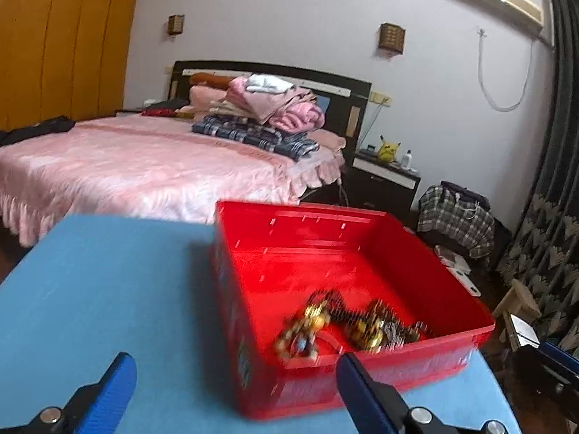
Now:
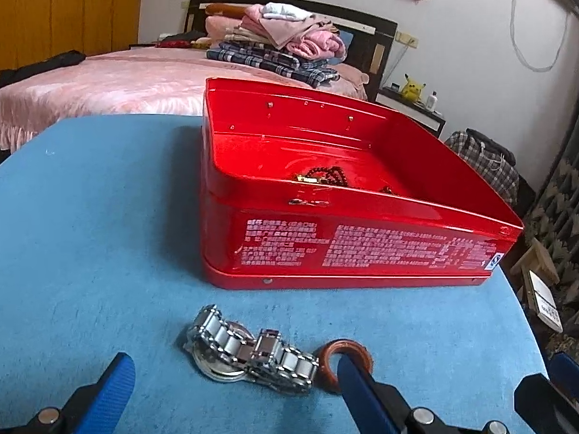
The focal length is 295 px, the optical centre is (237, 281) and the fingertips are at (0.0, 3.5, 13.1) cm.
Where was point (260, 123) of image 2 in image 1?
[262, 238]
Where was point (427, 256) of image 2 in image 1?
[414, 372]
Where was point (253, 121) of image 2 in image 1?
[257, 237]
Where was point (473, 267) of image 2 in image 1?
[452, 365]
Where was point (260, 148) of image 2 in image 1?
[265, 264]
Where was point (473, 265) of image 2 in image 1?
[452, 364]
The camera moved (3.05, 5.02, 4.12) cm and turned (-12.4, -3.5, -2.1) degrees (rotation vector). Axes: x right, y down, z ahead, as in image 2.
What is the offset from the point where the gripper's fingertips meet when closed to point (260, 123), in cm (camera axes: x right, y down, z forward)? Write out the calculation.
Same point in image 1: (262, 238)
Lens distortion: too large to triangulate
Depth: about 29.5 cm
Right of the camera: about 2.6 cm
Down from the camera: about -17.6 cm
From the fingertips = (right, down, depth) - fingertips = (2.6, -17.6, 29.5) - (0.0, 3.5, 13.1) = (2.6, -21.1, 16.4) cm
Would the fingertips close on that exact spot? no
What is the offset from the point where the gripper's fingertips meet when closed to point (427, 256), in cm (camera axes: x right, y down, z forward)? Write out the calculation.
Same point in image 1: (414, 372)
Lens distortion: too large to triangulate
Depth: about 15.4 cm
Right of the camera: about 11.7 cm
Down from the camera: about -1.5 cm
From the fingertips = (right, down, depth) - fingertips = (11.7, -1.5, 15.4) - (0.0, 3.5, 13.1) = (11.7, -5.0, 2.3) cm
Would the fingertips close on that exact spot? no
